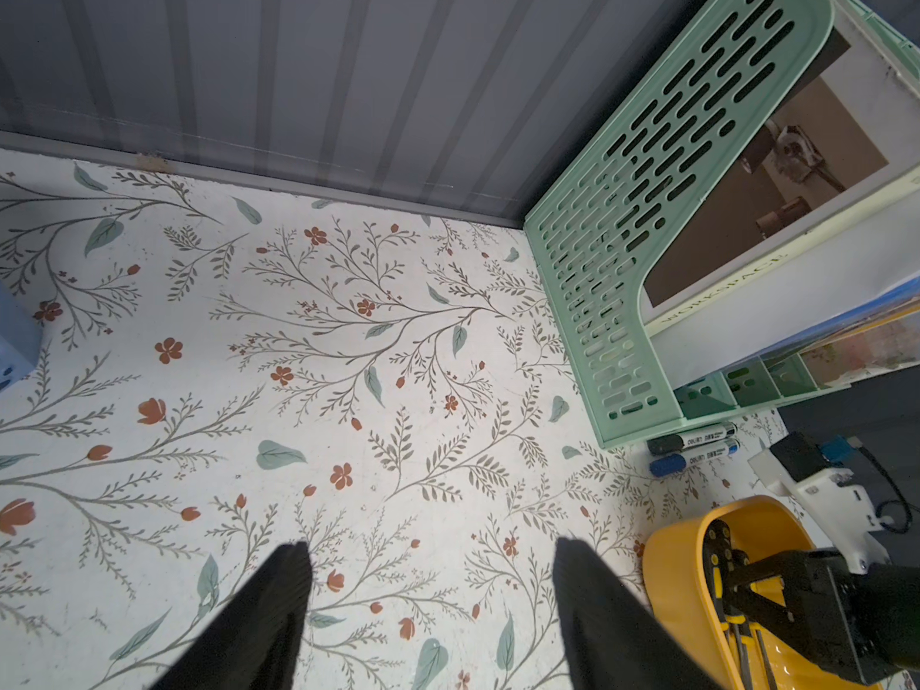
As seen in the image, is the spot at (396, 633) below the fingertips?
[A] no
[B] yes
[B] yes
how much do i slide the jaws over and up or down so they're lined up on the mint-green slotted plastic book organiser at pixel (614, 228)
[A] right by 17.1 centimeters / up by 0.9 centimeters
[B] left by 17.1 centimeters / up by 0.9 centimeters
[A] right by 17.1 centimeters / up by 0.9 centimeters
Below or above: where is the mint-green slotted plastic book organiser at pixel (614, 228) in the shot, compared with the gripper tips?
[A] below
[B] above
[B] above
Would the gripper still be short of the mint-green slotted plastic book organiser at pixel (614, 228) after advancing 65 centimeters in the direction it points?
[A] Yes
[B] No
[B] No
